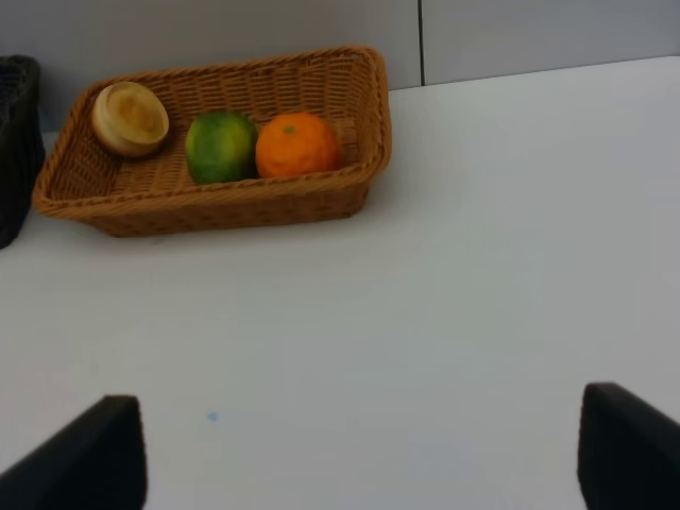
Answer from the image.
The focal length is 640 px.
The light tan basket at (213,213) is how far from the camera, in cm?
53.5 cm

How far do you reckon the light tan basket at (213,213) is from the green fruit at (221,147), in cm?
5.6 cm

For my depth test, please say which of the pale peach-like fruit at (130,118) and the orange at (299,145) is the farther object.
The pale peach-like fruit

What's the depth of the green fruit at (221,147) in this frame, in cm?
53.9 cm

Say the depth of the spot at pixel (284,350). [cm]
47.0 cm

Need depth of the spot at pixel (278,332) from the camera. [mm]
483 mm

